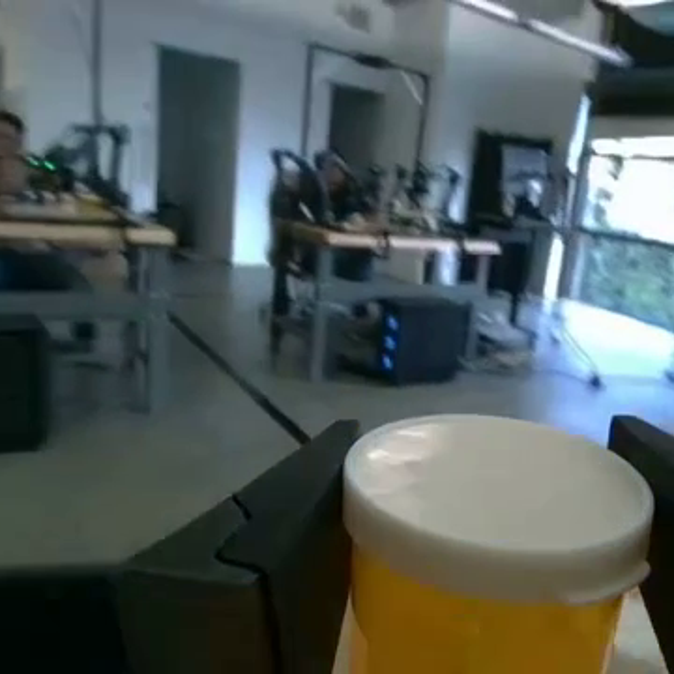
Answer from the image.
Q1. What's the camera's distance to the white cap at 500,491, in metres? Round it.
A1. 0.08 m

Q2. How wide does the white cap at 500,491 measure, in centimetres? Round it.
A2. 4 cm

